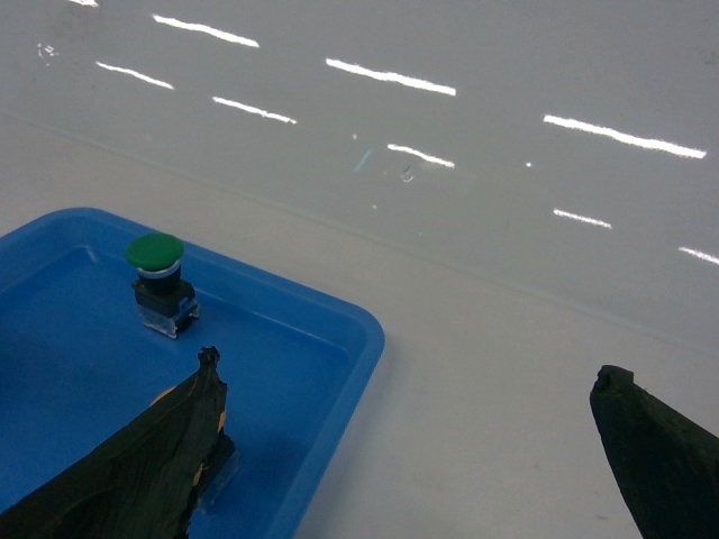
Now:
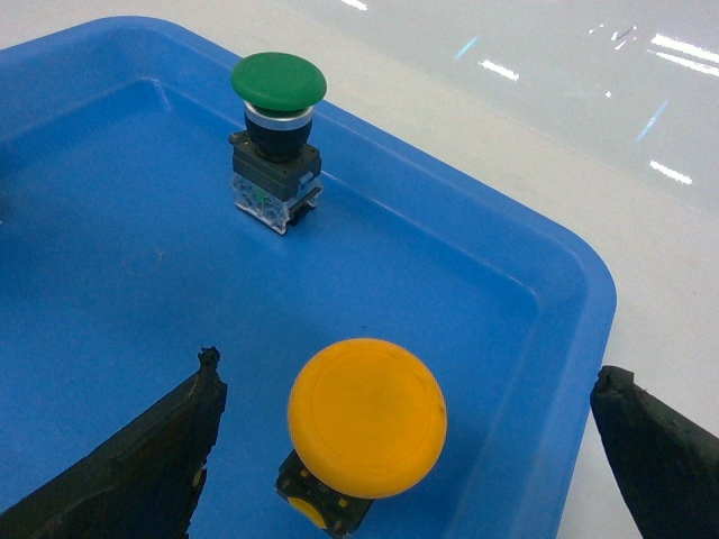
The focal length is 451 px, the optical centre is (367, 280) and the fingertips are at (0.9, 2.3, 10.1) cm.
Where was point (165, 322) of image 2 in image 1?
[94, 406]
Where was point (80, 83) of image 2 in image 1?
[35, 257]
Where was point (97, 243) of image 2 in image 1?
[46, 362]
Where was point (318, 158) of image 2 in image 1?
[191, 288]
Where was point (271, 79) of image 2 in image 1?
[148, 251]
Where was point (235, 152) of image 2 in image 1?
[136, 292]
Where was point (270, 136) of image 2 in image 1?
[153, 282]
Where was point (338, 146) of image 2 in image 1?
[212, 275]
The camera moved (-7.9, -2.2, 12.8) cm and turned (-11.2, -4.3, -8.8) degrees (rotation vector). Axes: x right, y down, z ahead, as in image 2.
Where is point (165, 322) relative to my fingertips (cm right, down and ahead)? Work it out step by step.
Same point in image 1: (94, 406)
Lens distortion: small
Corrected for the turn = (94, 406) rotated by (11.2, 4.3, 8.8) degrees = (136, 274)
Parallax in y = 274 - 322 = -48 px
Pixels from centre = 274 - 280 = -6 px
Depth = (focal length * move down - pixels from centre * move ahead) / parallax = (451 * (-2.2) - (-6) * 12.8) / (-48) = (-992.2 - (-76.8)) / (-48) = -915.4 / (-48) = 19.1 cm
Right of the camera = (x - centre x) * depth / focal length = (165 - 367) * 19.1 / 451 = -8.6 cm
Down from the camera = (y - centre y) * depth / focal length = (322 - 280) * 19.1 / 451 = 1.8 cm
Offset = (right, down, depth) - fingertips = (-8.6, 1.8, 19.1) - (0.9, 2.3, 10.1) = (-9.5, -0.5, 9.0) cm
Would closing now pinch that exact spot? no
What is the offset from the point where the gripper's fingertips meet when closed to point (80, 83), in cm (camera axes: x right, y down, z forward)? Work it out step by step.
Same point in image 1: (35, 257)
Lens distortion: small
Corrected for the turn = (35, 257) rotated by (11.2, 4.3, 8.8) degrees = (87, 122)
Parallax in y = 122 - 83 = 39 px
Pixels from centre = 122 - 280 = -158 px
Depth = (focal length * move down - pixels from centre * move ahead) / parallax = (451 * (-2.2) - (-158) * 12.8) / 39 = (-992.2 - (-2022.4)) / 39 = 1030.2 / 39 = 26.4 cm
Right of the camera ~ -17.0 cm
Down from the camera ~ -11.7 cm
Offset = (right, down, depth) - fingertips = (-17.0, -11.7, 26.4) - (0.9, 2.3, 10.1) = (-17.9, -14.0, 16.3) cm
Would closing now pinch that exact spot? no
